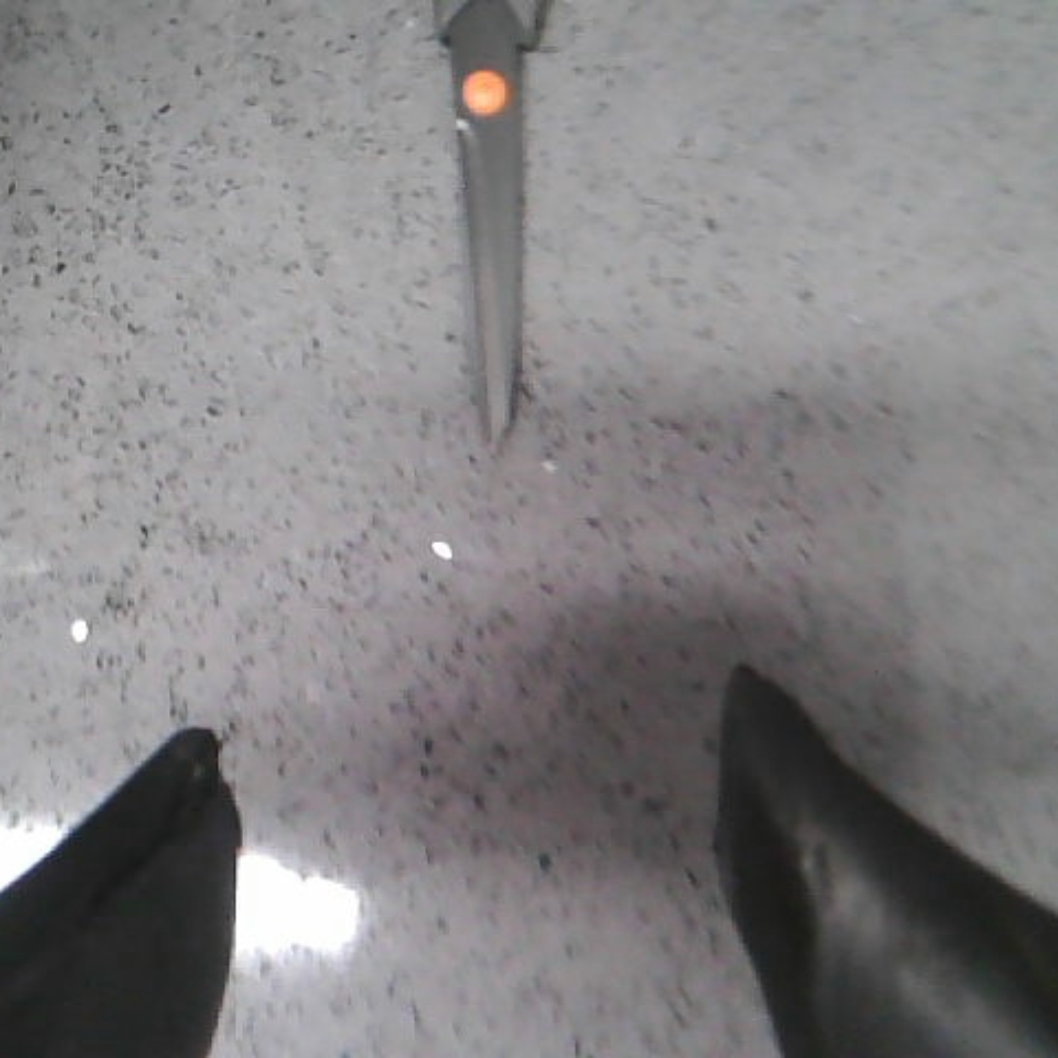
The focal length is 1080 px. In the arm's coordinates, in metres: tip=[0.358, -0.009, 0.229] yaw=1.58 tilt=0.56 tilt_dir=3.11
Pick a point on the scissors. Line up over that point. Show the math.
Scissors: pixel (497, 67)
Spot straight below the gripper: (472, 765)
Gap right in the image ≈ 0.008 m
Gap up in the image ≈ 0.157 m
Image right, in the arm's axes = (cos(yaw), sin(yaw)) = (cos(1.58), sin(1.58)) = (-0.009, 1.000)
Image up, in the arm's axes = (-sin(yaw), cos(yaw)) = (-1.000, -0.009)
Move = gap right × image right + gap up × image up = 0.008 × (-0.009, 1.000) + 0.157 × (-1.000, -0.009) = (-0.157, 0.007) m
Target = tip + move = (0.358, -0.009) + (-0.157, 0.007) = (0.201, -0.002) m
Distance to move = √((-0.157)² + 0.007²) = 0.157 m
Already lined up (within 0.02 m)? 0.157 ≥ 0.02, so no
